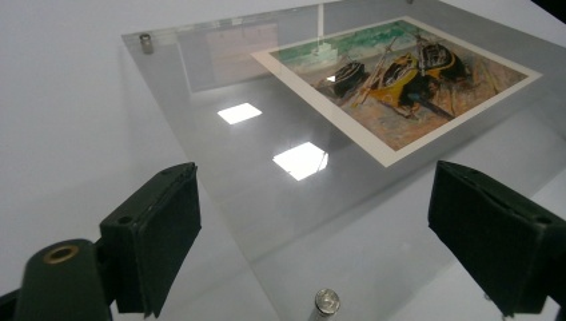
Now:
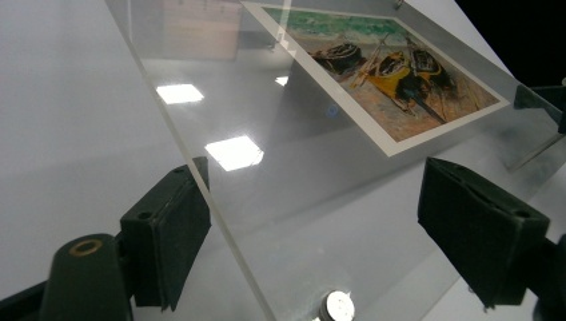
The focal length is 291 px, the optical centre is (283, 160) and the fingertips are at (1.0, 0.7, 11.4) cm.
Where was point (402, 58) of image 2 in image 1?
[409, 60]
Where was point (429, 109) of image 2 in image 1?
[435, 107]
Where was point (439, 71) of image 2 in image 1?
[453, 62]
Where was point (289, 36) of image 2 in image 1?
[293, 74]
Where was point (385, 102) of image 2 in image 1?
[386, 113]
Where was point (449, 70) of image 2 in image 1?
[464, 57]
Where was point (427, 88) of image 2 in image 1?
[436, 86]
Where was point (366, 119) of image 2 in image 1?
[365, 136]
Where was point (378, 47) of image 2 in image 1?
[383, 56]
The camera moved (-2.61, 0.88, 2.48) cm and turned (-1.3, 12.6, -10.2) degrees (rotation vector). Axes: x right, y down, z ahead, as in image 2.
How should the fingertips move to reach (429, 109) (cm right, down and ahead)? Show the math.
In image 1: (435, 107)
Lens distortion: small
With the camera's turn undone = (435, 107) rotated by (1.3, -12.6, 10.2) degrees = (368, 125)
Disparity in x = 368 - 429 = -61 px
Pixels from centre = 368 - 283 = 85 px
Depth = (focal length * move right - pixels from centre * move ahead) / disparity = (291 * (-2.61) - 85 * 2.48) / (-61) = (-759.51 - 210.8) / (-61) = -970.31 / (-61) = 15.9 cm
Right of the camera = (x - centre x) * depth / focal length = (429 - 283) * 15.9 / 291 = 8.0 cm
Down from the camera = (y - centre y) * depth / focal length = (109 - 160) * 15.9 / 291 = -2.8 cm
From the fingertips = (right, down, depth) - fingertips = (8.0, -2.8, 15.9) - (1.0, 0.7, 11.4) = (7.0, -3.5, 4.5) cm
Is that point where the fingertips would close? no
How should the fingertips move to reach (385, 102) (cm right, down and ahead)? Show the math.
In image 1: (386, 113)
Lens distortion: small
With the camera's turn undone = (386, 113) rotated by (1.3, -12.6, 10.2) degrees = (325, 121)
Disparity in x = 325 - 385 = -60 px
Pixels from centre = 325 - 283 = 42 px
Depth = (focal length * move right - pixels from centre * move ahead) / disparity = (291 * (-2.61) - 42 * 2.48) / (-60) = (-759.51 - 104.16) / (-60) = -863.67 / (-60) = 14.4 cm
Right of the camera = (x - centre x) * depth / focal length = (385 - 283) * 14.4 / 291 = 5.0 cm
Down from the camera = (y - centre y) * depth / focal length = (102 - 160) * 14.4 / 291 = -2.9 cm
From the fingertips = (right, down, depth) - fingertips = (5.0, -2.9, 14.4) - (1.0, 0.7, 11.4) = (4.0, -3.6, 3.0) cm
Is that point where the fingertips would close? no
